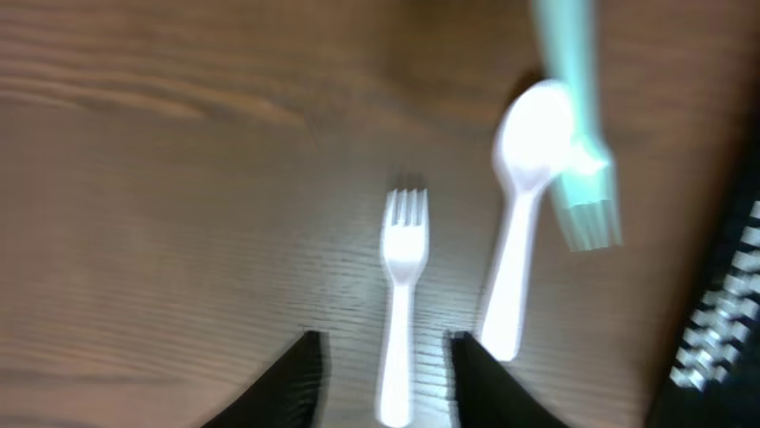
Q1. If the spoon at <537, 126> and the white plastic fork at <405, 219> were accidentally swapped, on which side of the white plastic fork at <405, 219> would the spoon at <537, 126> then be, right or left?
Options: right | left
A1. left

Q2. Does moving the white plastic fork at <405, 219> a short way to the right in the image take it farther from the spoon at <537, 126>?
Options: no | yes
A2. no

